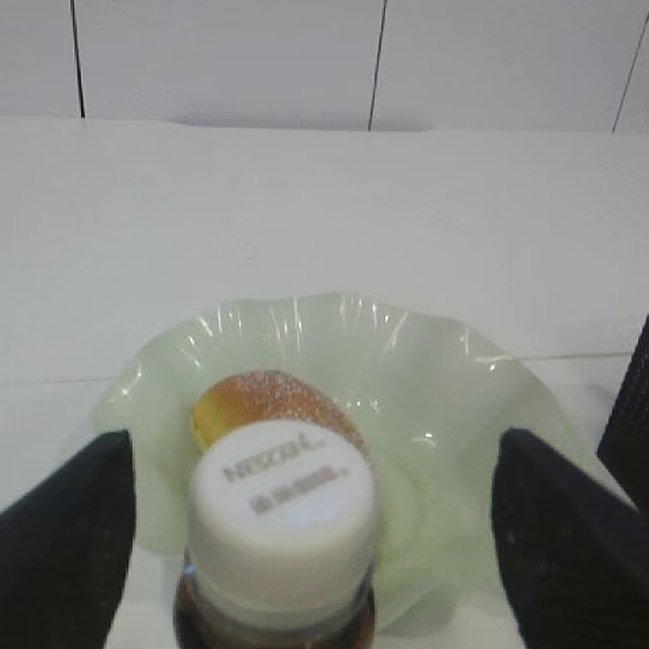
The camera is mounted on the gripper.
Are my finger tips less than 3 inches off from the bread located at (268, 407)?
no
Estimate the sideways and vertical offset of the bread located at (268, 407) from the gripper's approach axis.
0.7 inches to the left; 2.9 inches down
